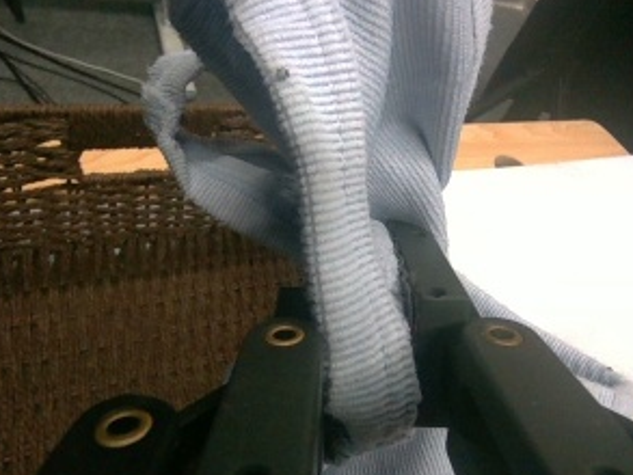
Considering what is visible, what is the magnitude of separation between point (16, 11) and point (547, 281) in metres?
1.557

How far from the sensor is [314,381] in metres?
0.065

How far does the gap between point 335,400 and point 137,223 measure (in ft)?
0.952

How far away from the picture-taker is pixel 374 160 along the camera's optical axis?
0.112 meters

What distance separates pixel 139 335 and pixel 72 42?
58.66 inches

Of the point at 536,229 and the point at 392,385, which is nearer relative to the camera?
the point at 392,385

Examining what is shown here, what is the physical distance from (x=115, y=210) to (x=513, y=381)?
0.304m

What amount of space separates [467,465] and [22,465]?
26.3 cm

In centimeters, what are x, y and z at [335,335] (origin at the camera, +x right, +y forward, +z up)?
(0.3, 7.9, -1.7)

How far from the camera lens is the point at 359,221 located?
0.270 ft

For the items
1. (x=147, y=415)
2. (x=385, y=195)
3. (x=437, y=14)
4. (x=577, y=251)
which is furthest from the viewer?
(x=577, y=251)

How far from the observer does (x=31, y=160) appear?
26.6cm

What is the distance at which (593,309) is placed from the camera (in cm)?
43.3

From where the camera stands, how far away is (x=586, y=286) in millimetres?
452

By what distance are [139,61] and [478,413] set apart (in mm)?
1651

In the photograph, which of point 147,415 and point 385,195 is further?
point 385,195

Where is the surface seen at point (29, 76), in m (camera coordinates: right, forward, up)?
(-0.808, 1.330, 0.453)

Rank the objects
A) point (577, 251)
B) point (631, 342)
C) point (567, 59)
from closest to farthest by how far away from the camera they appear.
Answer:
point (631, 342) → point (577, 251) → point (567, 59)

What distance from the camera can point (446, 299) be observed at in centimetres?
8.5

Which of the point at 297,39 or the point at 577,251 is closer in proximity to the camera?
the point at 297,39

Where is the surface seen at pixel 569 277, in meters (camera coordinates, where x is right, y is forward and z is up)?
(0.247, 0.452, -0.039)

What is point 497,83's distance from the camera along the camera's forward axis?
5.245ft

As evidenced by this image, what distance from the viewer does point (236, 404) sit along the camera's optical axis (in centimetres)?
6.0
